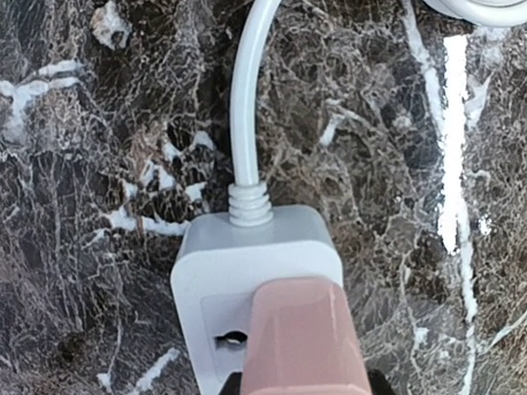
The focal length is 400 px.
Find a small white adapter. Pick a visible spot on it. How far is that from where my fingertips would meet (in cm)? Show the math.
Where the fingertips would meet: pixel (311, 390), depth ≈ 9.2 cm
Small white adapter: pixel (226, 260), depth ≈ 10.4 cm
Ahead = object depth - fingertip depth = 10.4 - 9.2 = 1.2 cm
Right of the fingertips ≈ -2.3 cm
Down from the fingertips ≈ -3.3 cm
Total distance = √(ahead² + right² + down²) = √(1.2² + (-2.3)² + (-3.3)²) = 4.2 cm
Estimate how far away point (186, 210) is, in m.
0.131
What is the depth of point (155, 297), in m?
0.137
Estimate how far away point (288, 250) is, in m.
0.105
